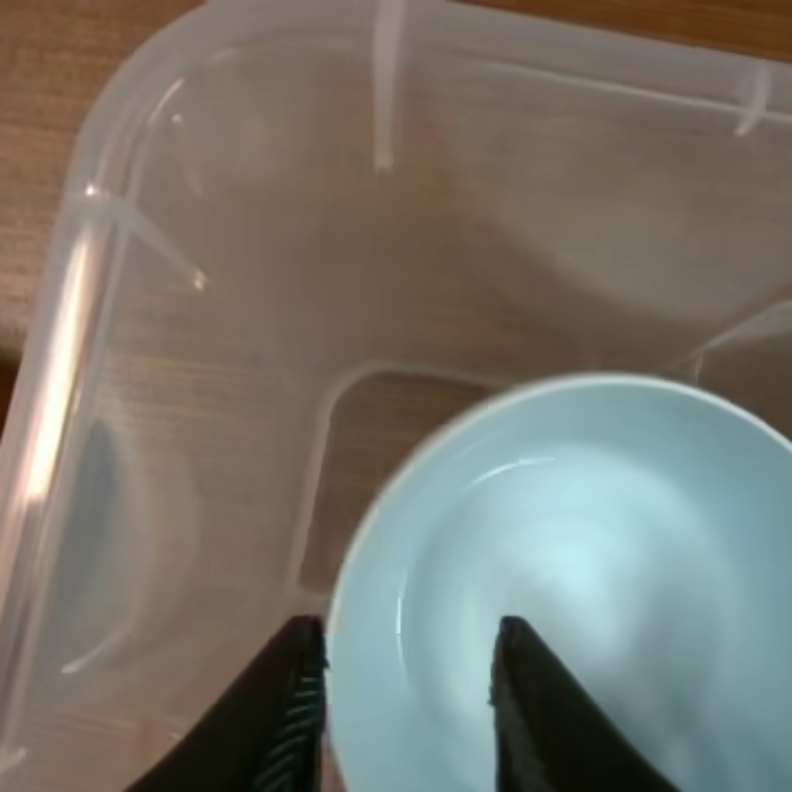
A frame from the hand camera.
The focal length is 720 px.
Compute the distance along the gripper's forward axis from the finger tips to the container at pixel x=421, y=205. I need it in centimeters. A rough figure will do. 15 cm.
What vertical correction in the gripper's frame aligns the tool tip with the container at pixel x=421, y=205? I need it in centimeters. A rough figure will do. 3 cm up.
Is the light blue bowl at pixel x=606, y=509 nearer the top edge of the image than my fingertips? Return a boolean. True.
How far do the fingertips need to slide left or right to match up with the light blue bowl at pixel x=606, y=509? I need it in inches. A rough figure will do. 2 in right.
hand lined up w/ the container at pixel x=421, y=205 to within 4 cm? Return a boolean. True
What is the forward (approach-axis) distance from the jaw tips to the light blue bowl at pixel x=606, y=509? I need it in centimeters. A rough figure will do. 8 cm.
